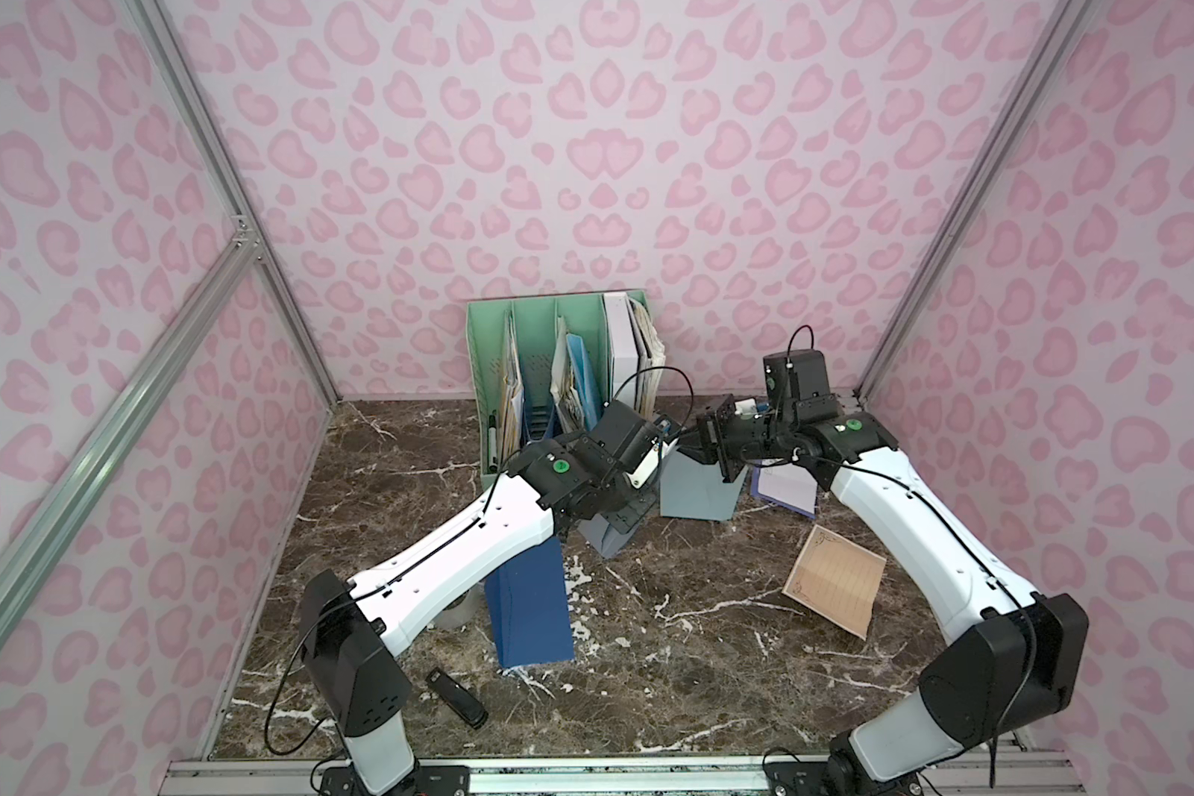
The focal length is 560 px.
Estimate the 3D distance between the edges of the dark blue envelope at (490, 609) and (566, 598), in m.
0.127
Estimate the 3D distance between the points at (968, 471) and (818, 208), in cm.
52.7
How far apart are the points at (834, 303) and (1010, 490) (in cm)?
45.1
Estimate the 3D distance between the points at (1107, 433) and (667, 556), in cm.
62.5
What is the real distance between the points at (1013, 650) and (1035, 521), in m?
0.562
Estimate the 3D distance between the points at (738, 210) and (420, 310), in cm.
62.3
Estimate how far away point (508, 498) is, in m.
0.512
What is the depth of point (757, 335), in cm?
116.2
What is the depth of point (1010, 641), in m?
0.418
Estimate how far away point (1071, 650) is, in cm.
43.7
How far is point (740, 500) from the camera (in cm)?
105.3
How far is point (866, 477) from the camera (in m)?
0.533
